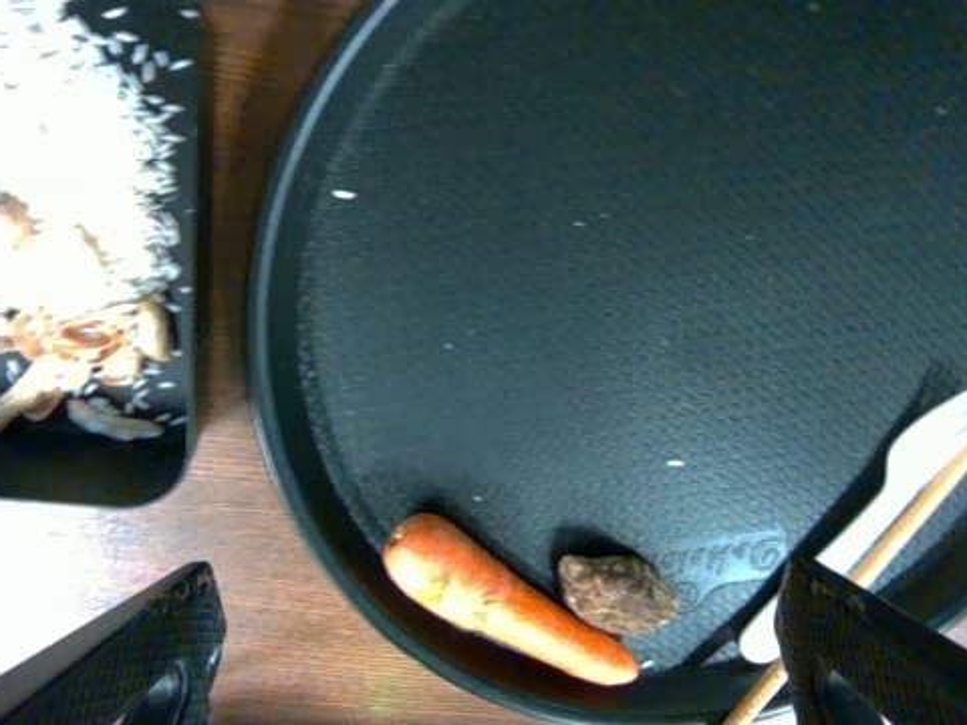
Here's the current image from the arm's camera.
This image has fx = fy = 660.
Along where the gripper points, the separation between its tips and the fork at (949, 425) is 17.7 centimetres.
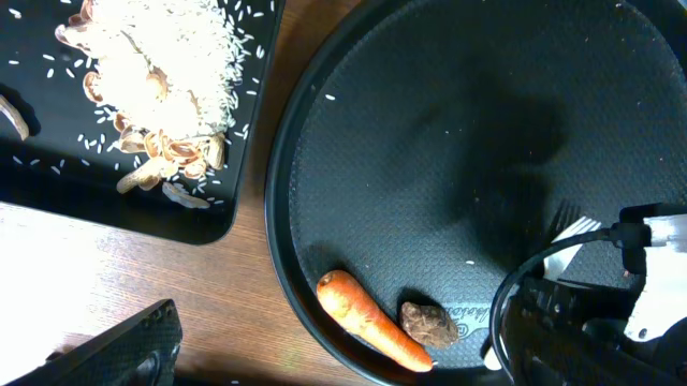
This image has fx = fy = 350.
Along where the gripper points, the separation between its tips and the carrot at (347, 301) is 12.6 centimetres.
